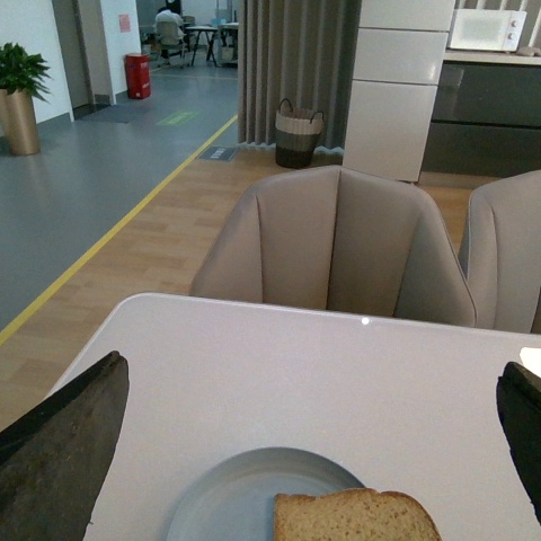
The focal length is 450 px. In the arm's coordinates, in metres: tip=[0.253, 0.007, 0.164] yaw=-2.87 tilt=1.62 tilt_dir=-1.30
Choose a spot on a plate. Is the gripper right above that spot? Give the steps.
Plate: at (227, 496)
Where the gripper would land: below the picture
Error right in the picture: about -0.040 m
Error up in the picture: about 0.213 m
Picture right, in the arm's axes = (cos(yaw), sin(yaw)) = (cos(-2.87), sin(-2.87)) = (-0.963, -0.268)
Picture up, in the arm's axes = (-sin(yaw), cos(yaw)) = (0.268, -0.963)
Move = error right * picture right + error up * picture up = -0.040 * (-0.963, -0.268) + 0.213 * (0.268, -0.963) = (0.096, -0.194) m
Target = tip + move = (0.253, 0.007) + (0.096, -0.194) = (0.349, -0.187) m
Distance to move = sqrt(0.096^2 + (-0.194)^2) = 0.216 m
Lined up (within 0.02 m)? 0.216 >= 0.02, so no
